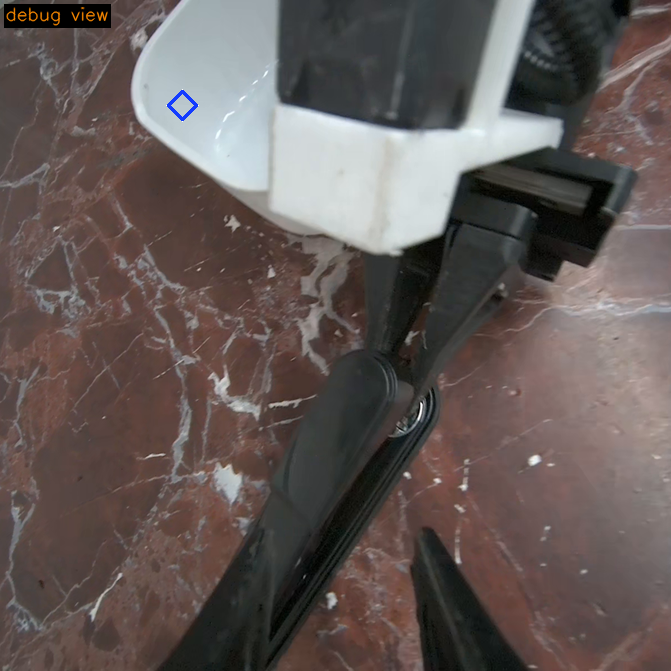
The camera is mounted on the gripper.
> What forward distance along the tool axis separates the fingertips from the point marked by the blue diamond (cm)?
roughly 22.4 cm
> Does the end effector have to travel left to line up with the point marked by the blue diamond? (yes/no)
yes
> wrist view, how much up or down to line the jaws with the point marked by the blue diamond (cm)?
up: 10.2 cm
